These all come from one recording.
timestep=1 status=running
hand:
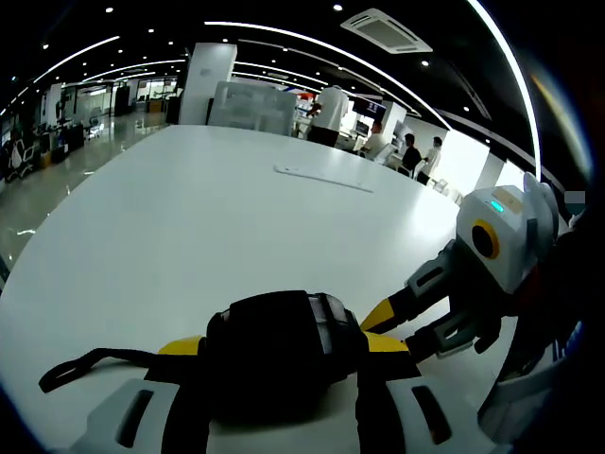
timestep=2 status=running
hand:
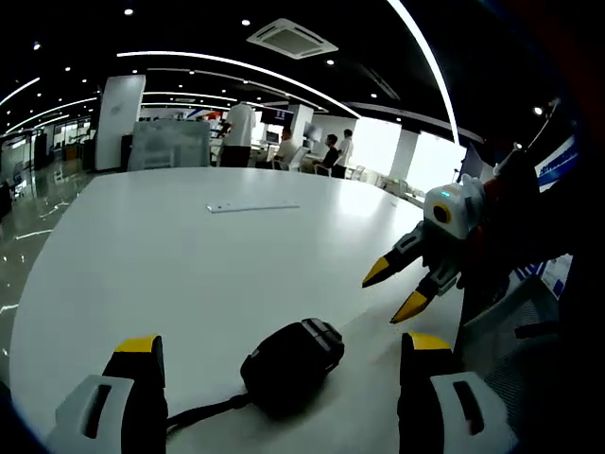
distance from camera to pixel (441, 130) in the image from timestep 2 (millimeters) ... 4275
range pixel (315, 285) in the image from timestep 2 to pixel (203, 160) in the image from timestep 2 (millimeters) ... 1029
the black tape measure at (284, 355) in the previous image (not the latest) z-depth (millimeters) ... 67
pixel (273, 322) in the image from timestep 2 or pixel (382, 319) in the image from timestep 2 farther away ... pixel (382, 319) in the image from timestep 2
